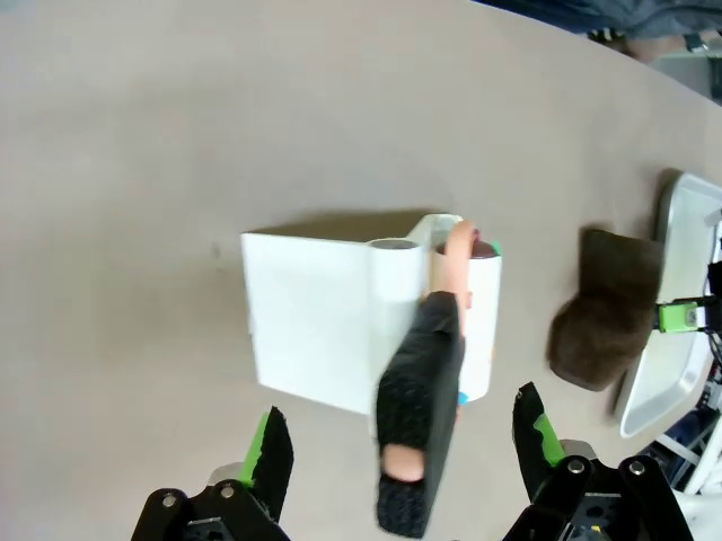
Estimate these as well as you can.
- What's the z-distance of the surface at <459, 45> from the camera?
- Its depth is about 25.3 cm.
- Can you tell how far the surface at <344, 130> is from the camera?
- The camera is 24.3 cm from the surface at <344, 130>.
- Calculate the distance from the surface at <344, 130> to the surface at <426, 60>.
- Approximately 7.8 cm.
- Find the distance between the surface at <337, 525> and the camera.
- Somewhere near 33.6 cm.
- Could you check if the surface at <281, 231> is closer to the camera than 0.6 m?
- Yes.
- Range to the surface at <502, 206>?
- Approximately 30.2 cm.
